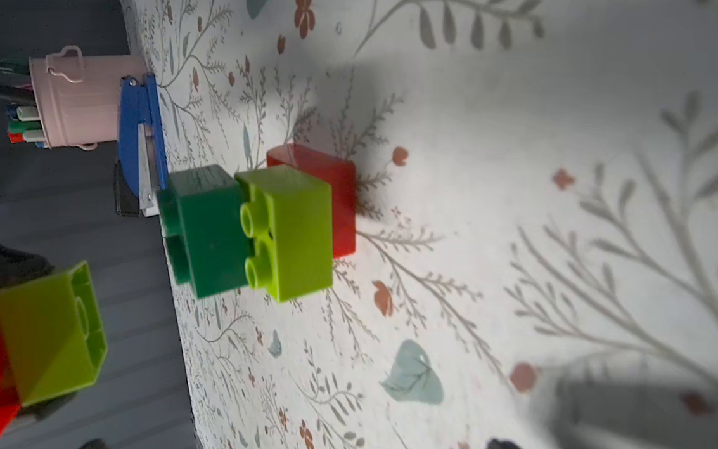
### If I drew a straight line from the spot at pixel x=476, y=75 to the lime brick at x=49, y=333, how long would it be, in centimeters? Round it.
13 centimetres.

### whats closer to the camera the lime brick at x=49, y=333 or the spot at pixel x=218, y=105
The lime brick at x=49, y=333.

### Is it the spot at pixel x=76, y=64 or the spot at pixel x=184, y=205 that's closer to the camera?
The spot at pixel x=184, y=205.

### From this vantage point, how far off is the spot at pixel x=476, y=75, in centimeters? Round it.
10 centimetres.

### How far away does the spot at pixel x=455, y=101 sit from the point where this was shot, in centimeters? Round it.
11 centimetres.

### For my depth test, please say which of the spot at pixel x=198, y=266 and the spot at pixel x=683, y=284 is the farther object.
The spot at pixel x=198, y=266.

